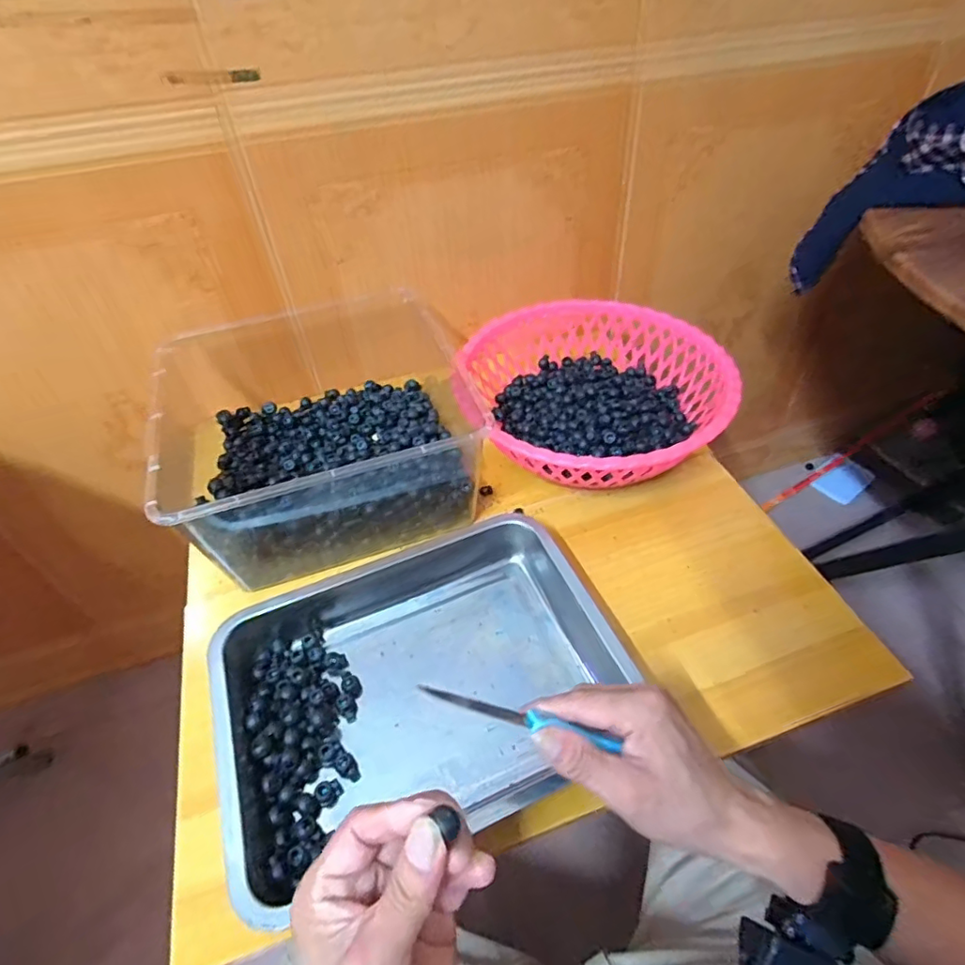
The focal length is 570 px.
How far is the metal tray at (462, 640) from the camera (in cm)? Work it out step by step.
Opposite edges: (224, 866), (635, 661)
Physical size ≈ 39.1 cm
Size in the image = √((635 - 224)² + (866 - 661)²) = 459 px
Distance = focal length × physical size / size in the image = 570 × 39.1 / 459 = 48.6 cm
